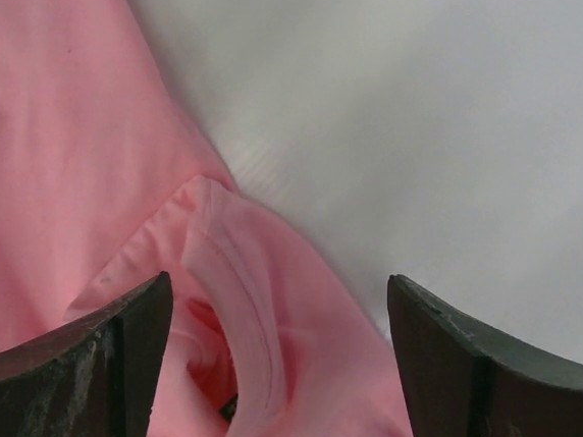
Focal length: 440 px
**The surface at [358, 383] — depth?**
191 mm

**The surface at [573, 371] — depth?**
73 mm

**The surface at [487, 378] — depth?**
77 mm

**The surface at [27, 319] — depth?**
196 mm

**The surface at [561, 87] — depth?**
178 mm

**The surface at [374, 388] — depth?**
193 mm

